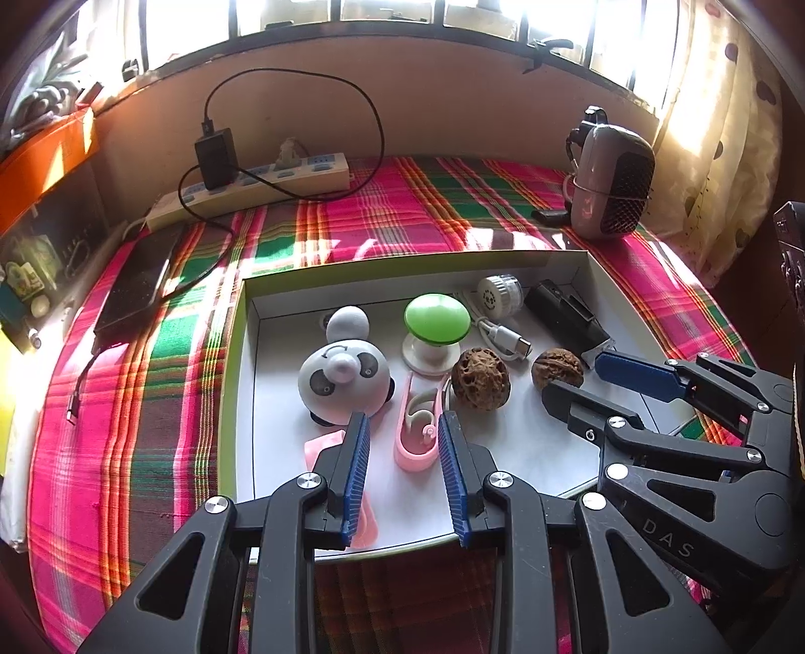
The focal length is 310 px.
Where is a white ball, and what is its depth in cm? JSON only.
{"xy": [347, 323], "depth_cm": 15.7}
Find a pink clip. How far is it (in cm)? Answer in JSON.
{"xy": [365, 537], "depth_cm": 9.8}
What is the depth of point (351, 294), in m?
0.186
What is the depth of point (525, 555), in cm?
5.0
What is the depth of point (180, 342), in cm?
17.4
